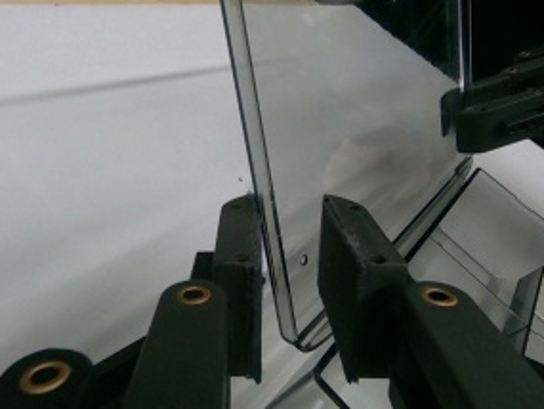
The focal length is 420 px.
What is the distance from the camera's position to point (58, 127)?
17.9 cm

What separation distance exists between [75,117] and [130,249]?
7.6 centimetres

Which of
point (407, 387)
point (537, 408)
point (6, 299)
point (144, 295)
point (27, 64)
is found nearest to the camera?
point (537, 408)

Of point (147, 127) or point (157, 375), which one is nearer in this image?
point (157, 375)

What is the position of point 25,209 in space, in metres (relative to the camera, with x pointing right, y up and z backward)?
(-0.090, -0.002, -0.146)

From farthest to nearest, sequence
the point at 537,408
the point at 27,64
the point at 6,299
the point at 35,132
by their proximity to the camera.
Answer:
the point at 27,64, the point at 35,132, the point at 6,299, the point at 537,408

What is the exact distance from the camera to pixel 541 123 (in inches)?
8.18

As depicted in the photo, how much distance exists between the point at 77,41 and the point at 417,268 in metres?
0.23

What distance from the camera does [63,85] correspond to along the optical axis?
199 mm

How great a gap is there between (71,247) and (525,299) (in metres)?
0.24

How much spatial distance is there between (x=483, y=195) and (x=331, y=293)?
275 mm

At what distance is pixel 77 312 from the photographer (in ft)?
0.43

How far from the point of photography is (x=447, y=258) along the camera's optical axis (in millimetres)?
241

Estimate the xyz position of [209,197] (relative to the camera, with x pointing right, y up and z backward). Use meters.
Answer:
(-0.029, 0.003, -0.191)

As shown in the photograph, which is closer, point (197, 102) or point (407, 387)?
point (407, 387)

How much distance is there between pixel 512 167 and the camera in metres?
0.39

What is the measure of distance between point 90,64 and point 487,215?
0.28 m

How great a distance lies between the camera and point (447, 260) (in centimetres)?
24.0

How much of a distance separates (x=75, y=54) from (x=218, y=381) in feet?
0.73

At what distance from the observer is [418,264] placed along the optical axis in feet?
0.73

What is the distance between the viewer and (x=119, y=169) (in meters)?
0.18

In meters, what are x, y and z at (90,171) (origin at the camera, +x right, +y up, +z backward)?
(-0.076, 0.014, -0.171)

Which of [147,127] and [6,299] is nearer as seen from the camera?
[6,299]
